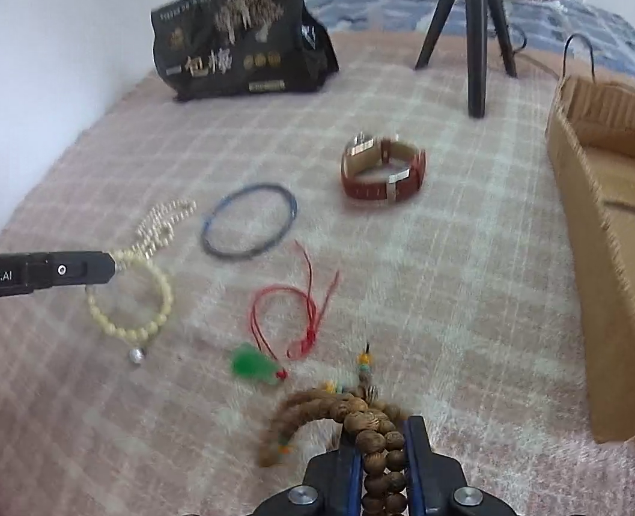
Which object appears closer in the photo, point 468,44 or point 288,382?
point 288,382

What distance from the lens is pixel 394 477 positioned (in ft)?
0.32

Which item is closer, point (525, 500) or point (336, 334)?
point (525, 500)

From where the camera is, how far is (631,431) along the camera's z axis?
0.296 ft

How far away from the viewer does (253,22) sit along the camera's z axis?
13.83 inches

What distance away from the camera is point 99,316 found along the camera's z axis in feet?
0.78

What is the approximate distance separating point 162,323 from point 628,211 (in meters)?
0.33

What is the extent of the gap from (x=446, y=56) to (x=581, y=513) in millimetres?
493

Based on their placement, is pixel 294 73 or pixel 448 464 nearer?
pixel 448 464

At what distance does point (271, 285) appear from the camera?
0.22 m

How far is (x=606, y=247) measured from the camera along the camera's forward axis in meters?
0.12

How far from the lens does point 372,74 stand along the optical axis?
0.40 m

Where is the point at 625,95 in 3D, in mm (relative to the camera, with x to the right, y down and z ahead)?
(235, -151, 202)

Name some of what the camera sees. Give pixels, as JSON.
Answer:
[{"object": "pale cream round-bead bracelet", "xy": [131, 304]}, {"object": "long brown wooden-bead strand", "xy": [375, 434]}]

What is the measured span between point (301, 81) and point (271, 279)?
0.26 metres

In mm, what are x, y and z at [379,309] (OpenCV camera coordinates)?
(33, 27, 192)

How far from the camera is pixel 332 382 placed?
171mm

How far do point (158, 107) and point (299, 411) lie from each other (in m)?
0.51
